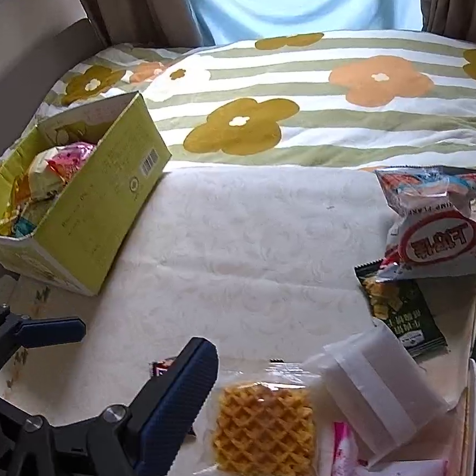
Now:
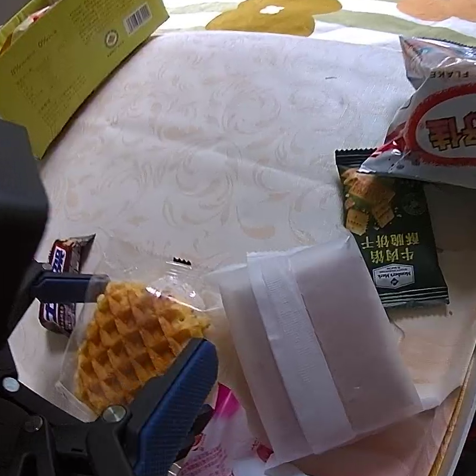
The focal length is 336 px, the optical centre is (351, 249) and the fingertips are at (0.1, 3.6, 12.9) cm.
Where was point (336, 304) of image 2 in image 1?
[388, 362]
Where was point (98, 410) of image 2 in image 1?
[243, 472]
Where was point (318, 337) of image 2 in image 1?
[384, 381]
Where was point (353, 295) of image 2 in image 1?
[395, 355]
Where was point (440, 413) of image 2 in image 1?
[459, 406]
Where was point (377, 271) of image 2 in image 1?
[401, 338]
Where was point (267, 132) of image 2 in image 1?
[300, 260]
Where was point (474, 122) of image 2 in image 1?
[439, 238]
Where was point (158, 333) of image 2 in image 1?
[279, 407]
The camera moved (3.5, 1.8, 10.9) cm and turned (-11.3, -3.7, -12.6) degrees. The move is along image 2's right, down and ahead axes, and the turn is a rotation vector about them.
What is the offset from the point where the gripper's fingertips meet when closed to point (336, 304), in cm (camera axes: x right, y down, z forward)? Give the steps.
Match in image 1: (388, 362)
Lens distortion: small
With the camera's turn undone = (388, 362) rotated by (11.3, 3.7, 12.6) degrees = (390, 300)
Parallax in x = 390 - 336 = 54 px
Pixels from centre = 390 - 351 = 39 px
Depth = (focal length * move right - pixels from centre * move ahead) / parallax = (336 * 3.5 - 39 * 10.9) / 54 = (1176 - 425.1) / 54 = 750.9 / 54 = 13.9 cm
Right of the camera = (x - centre x) * depth / focal length = (336 - 351) * 13.9 / 336 = -0.6 cm
Down from the camera = (y - centre y) * depth / focal length = (304 - 249) * 13.9 / 336 = 2.3 cm
Offset = (right, down, depth) - fingertips = (-0.6, 2.3, 13.9) - (0.1, 3.6, 12.9) = (-0.7, -1.3, 1.0) cm
Between the fingers? maybe
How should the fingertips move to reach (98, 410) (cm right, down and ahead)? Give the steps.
Match in image 1: (243, 472)
Lens distortion: too large to triangulate
Depth ≈ 12.0 cm
Right of the camera ≈ -13.0 cm
Down from the camera ≈ 8.3 cm
Offset = (right, down, depth) - fingertips = (-13.0, 8.3, 12.0) - (0.1, 3.6, 12.9) = (-13.1, 4.7, -0.9) cm
Between the fingers? no
